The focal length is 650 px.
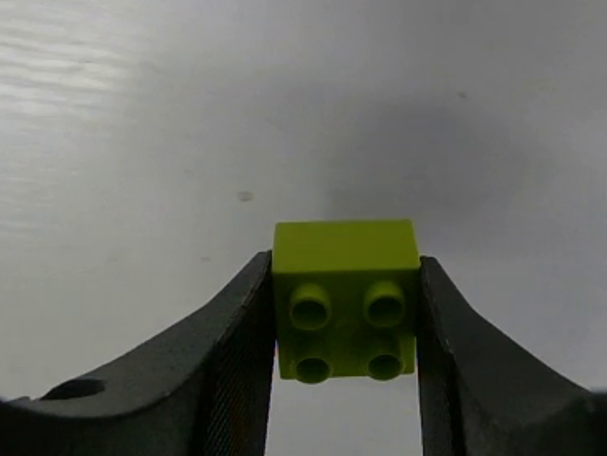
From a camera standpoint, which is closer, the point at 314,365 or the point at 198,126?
the point at 314,365

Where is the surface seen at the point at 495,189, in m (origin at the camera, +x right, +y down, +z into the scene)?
(0.056, -0.011, 0.184)

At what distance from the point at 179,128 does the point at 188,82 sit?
0.012 m

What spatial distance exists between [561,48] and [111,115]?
0.118 m

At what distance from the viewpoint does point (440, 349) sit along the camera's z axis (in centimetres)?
9.5

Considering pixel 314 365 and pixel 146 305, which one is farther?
pixel 146 305

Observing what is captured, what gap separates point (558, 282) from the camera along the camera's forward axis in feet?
0.667

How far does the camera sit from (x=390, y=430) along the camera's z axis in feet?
0.747

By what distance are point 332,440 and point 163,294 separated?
8.1cm

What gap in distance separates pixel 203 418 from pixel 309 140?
0.101 metres

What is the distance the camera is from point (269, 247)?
18.7cm

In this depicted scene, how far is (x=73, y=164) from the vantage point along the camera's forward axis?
0.170 meters

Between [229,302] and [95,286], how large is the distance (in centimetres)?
8.7

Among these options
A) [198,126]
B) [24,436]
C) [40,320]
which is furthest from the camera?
[40,320]

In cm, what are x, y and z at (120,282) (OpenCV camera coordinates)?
(-5.1, 1.5, 18.8)

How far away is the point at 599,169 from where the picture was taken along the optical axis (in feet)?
0.605

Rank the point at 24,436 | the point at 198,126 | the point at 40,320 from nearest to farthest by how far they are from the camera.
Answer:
the point at 24,436, the point at 198,126, the point at 40,320

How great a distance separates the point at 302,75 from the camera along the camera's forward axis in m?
0.163

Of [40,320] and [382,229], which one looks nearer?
[382,229]

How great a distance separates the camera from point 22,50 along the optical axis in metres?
0.155

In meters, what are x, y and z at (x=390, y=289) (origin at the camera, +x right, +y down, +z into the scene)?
(0.018, 0.012, 0.133)

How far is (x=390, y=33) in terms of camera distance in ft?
0.524
